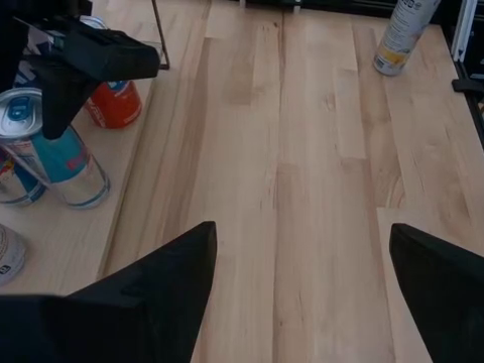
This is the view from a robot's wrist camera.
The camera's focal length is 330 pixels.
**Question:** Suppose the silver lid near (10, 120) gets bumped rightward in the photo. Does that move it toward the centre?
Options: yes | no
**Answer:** yes

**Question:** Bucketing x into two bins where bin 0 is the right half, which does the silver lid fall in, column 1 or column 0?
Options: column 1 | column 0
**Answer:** column 1

